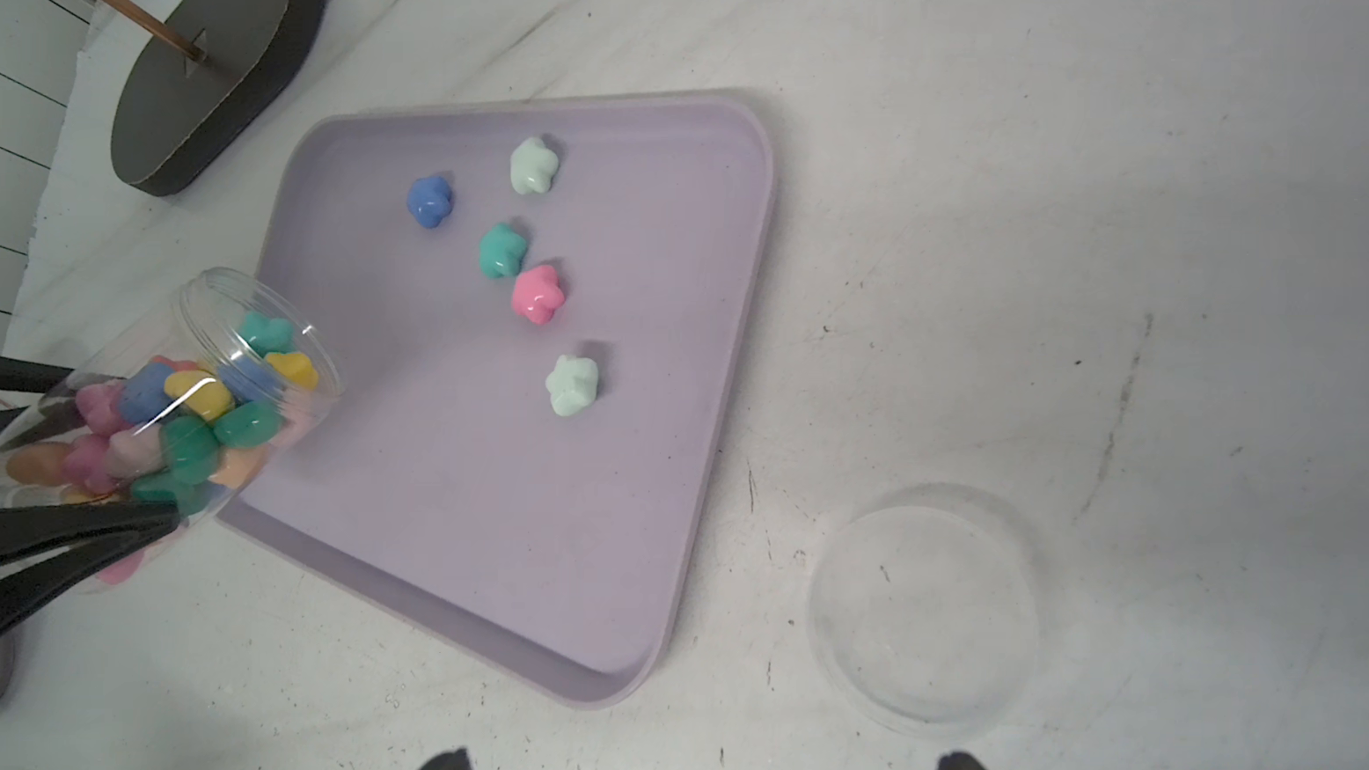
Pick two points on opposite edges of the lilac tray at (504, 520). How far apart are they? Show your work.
Real size ≈ 23.2 cm
Edges: (425, 628), (545, 104)
Size in pixels = √((545 − 425)² + (628 − 104)²) = 538 px
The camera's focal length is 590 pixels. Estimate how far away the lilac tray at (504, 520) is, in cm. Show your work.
Depth = focal length × real size / size in pixels = 590 × 23.2 / 538 = 25.4 cm
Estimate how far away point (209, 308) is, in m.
0.22
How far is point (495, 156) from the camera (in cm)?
29.2
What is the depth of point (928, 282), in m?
0.20
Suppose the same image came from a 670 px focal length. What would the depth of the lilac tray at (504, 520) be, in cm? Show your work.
Depth = focal length × real size / size in pixels = 670 × 23.2 / 538 = 28.9 cm
